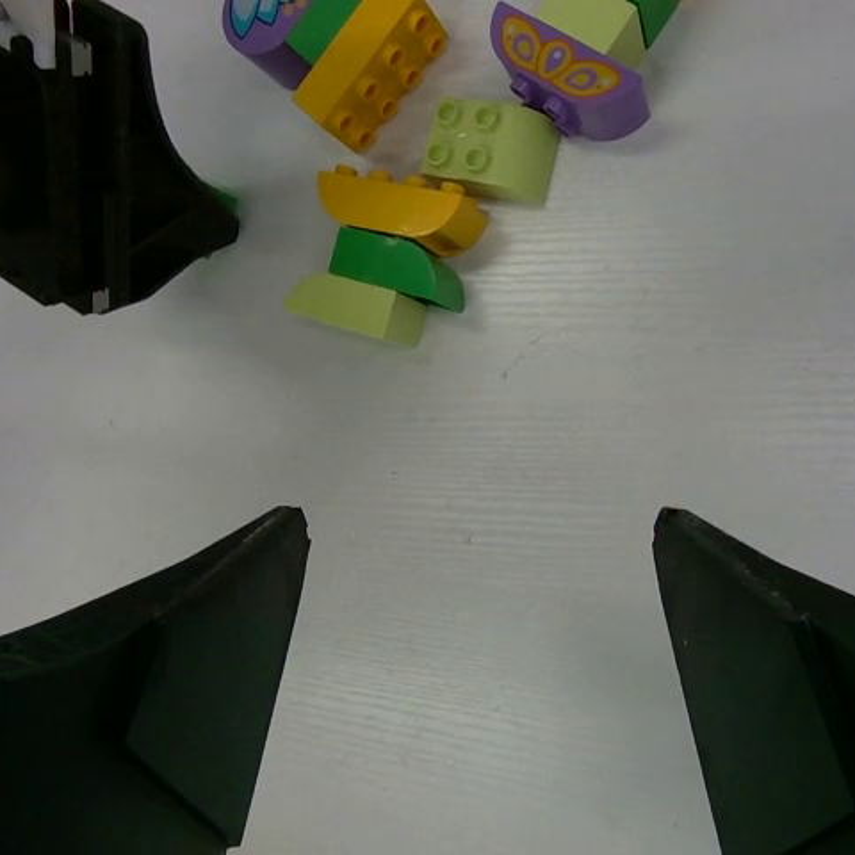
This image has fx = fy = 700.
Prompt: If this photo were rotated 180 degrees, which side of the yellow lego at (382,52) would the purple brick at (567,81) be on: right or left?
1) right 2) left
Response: 2

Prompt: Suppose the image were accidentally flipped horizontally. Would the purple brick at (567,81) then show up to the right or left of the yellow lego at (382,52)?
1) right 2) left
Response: 2

